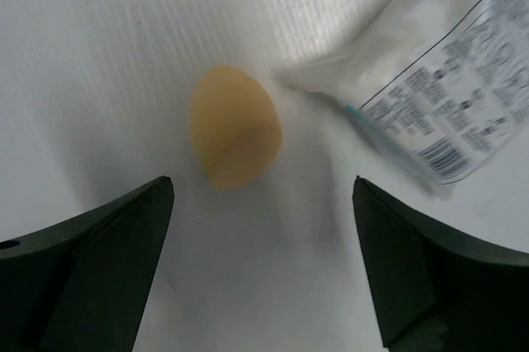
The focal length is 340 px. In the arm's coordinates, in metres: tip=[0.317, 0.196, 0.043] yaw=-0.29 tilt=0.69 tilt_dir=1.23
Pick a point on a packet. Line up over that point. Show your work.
Packet: pixel (452, 80)
Where the gripper would land: (261, 167)
Gap right in the image ≈ 0.068 m
Gap up in the image ≈ 0.046 m
Image right, in the arm's axes = (cos(yaw), sin(yaw)) = (cos(-0.29), sin(-0.29)) = (0.958, -0.286)
Image up, in the arm's axes = (-sin(yaw), cos(yaw)) = (0.286, 0.958)
Move = gap right × image right + gap up × image up = 0.068 × (0.958, -0.286) + 0.046 × (0.286, 0.958) = (0.078, 0.025) m
Target = tip + move = (0.317, 0.196) + (0.078, 0.025) = (0.395, 0.221) m
Length of the move = √(0.078² + 0.025²) = 0.082 m
Lined up before moving (within 0.02 m)? 0.082 ≥ 0.02, so no
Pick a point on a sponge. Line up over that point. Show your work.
Sponge: pixel (234, 126)
Where the gripper would land: (261, 167)
Gap right in the image ≈ -0.014 m
Gap up in the image ≈ 0.021 m
Image right, in the arm's axes = (cos(yaw), sin(yaw)) = (cos(-0.29), sin(-0.29)) = (0.958, -0.286)
Image up, in the arm's axes = (-sin(yaw), cos(yaw)) = (0.286, 0.958)
Move = gap right × image right + gap up × image up = -0.014 × (0.958, -0.286) + 0.021 × (0.286, 0.958) = (-0.007, 0.024) m
Target = tip + move = (0.317, 0.196) + (-0.007, 0.024) = (0.310, 0.220) m
Length of the move = √((-0.007)² + 0.024²) = 0.025 m
Lined up before moving (within 0.02 m)? 0.025 ≥ 0.02, so no
